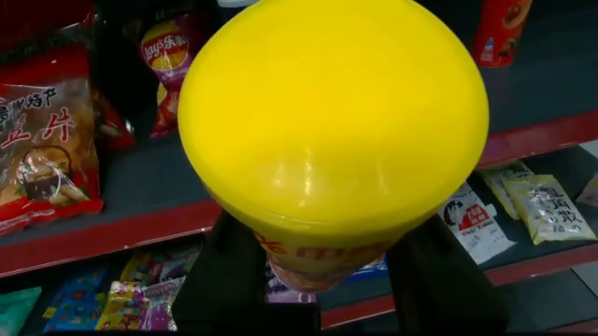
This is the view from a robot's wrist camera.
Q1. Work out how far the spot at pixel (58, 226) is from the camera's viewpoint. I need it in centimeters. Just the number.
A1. 39.5

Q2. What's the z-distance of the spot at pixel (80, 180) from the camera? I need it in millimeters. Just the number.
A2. 402

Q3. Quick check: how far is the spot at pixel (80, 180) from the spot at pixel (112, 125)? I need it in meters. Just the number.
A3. 0.137

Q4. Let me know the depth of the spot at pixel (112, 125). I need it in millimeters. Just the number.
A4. 502

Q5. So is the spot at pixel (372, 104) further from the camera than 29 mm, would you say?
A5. Yes.

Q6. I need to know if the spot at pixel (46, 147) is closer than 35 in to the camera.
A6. Yes.

